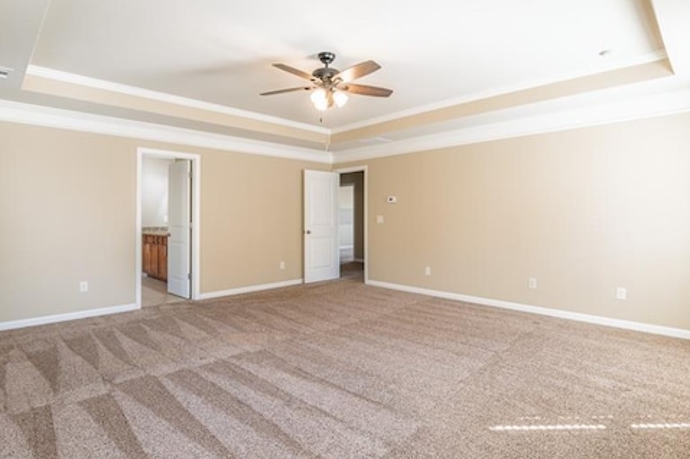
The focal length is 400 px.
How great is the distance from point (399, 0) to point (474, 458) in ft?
9.35

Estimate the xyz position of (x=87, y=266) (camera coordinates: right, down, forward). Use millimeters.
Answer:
(-3172, 439, 4923)

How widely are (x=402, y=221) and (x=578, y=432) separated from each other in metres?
4.42

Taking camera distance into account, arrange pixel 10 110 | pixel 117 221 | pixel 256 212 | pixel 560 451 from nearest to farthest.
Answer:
pixel 560 451 < pixel 10 110 < pixel 117 221 < pixel 256 212

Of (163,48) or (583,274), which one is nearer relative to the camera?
(163,48)

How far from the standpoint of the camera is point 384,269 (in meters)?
6.90

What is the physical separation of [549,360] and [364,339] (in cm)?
168

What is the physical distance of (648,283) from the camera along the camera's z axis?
4274mm

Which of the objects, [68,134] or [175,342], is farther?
[68,134]

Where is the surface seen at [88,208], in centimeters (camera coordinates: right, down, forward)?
(-316, -27, 489)

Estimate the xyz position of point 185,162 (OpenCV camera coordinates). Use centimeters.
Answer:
(-241, -103, 595)

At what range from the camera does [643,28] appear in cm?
303

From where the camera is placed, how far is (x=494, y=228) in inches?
214

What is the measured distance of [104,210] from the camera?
16.4ft

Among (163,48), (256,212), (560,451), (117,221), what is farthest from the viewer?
(256,212)

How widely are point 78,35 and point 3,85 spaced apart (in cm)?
127

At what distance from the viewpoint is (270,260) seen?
22.4 ft

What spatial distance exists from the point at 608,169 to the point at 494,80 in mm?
1660

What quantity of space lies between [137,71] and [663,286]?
19.2ft

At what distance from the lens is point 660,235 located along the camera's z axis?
165 inches

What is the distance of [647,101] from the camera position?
13.5 ft

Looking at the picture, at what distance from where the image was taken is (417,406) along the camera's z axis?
8.90ft

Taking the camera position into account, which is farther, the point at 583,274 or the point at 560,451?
the point at 583,274
